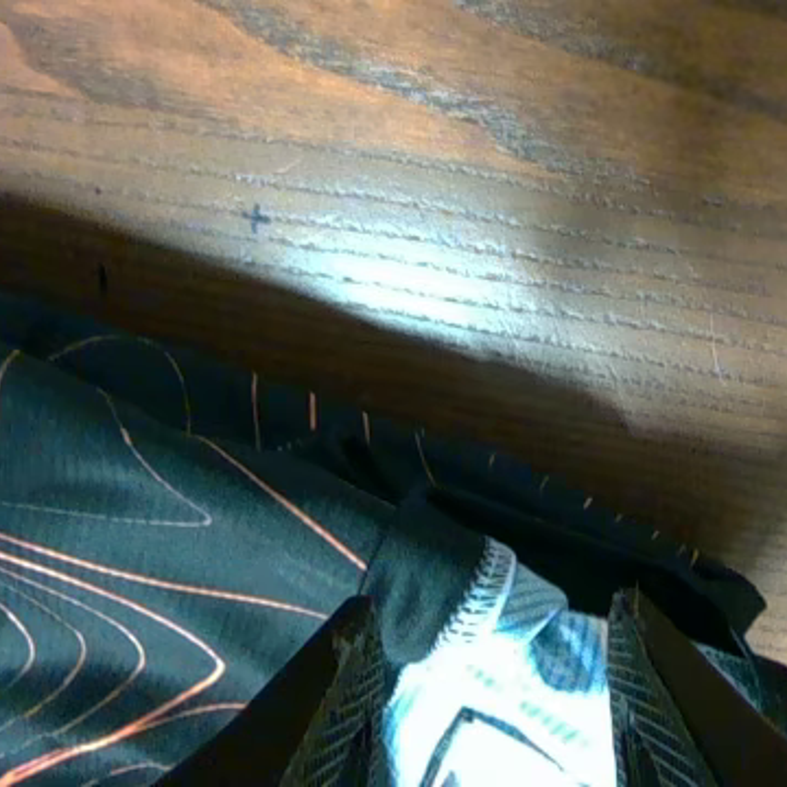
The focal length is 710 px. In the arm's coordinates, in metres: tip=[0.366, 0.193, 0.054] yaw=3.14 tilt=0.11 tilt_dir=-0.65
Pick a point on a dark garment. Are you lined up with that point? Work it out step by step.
Dark garment: at (99, 514)
Spot straight below the gripper: (505, 530)
Offset right in the picture ≈ -0.076 m
Offset up in the picture ≈ -0.002 m
Picture right, in the arm's axes = (cos(yaw), sin(yaw)) = (cos(3.14), sin(3.14)) = (-1.000, 0.002)
Picture up, in the arm's axes = (-sin(yaw), cos(yaw)) = (-0.002, -1.000)
Move = offset right × picture right + offset up × picture up = -0.076 × (-1.000, 0.002) + (-0.002) × (-0.002, -1.000) = (0.076, 0.002) m
Goal = tip + move = (0.366, 0.193) + (0.076, 0.002) = (0.442, 0.195) m
Length of the move = √(0.076² + 0.002²) = 0.076 m
Lined up (within 0.02 m)? 0.076 ≥ 0.02, so no
